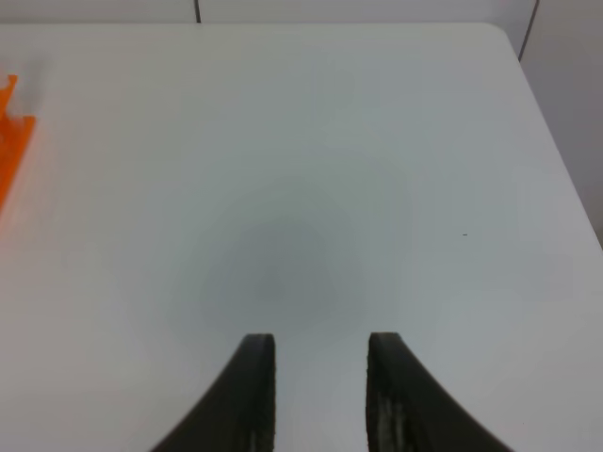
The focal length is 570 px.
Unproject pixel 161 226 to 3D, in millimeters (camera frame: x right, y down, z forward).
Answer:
(-114, -3, 468)

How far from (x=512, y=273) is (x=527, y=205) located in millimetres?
77

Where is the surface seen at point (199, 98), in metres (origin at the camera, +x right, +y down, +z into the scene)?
(-0.102, -0.134, 0.581)

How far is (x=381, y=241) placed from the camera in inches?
17.95

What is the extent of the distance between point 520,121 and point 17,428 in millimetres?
494

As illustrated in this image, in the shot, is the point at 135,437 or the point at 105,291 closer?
the point at 135,437

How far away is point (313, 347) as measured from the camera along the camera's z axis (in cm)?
39.3

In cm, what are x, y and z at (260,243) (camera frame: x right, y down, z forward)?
(-3.1, 1.1, 45.5)

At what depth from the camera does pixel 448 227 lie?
465 mm

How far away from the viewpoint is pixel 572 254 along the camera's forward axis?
0.447 meters

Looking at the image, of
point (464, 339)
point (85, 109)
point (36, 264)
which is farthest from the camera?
point (85, 109)

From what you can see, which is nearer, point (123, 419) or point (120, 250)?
point (123, 419)

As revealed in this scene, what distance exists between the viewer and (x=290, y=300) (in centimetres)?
41.9

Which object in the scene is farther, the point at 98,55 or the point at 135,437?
the point at 98,55

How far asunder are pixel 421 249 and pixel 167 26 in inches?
16.42

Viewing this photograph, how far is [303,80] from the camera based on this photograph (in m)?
0.602

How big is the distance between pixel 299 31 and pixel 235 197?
0.274 metres

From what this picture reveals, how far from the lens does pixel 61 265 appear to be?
17.42 inches

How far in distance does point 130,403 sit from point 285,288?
133mm

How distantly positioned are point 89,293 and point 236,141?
0.198 m

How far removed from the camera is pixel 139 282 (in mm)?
431

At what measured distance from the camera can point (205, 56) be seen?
2.066 ft

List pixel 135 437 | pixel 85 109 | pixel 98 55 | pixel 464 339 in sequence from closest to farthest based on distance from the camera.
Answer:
pixel 135 437 → pixel 464 339 → pixel 85 109 → pixel 98 55
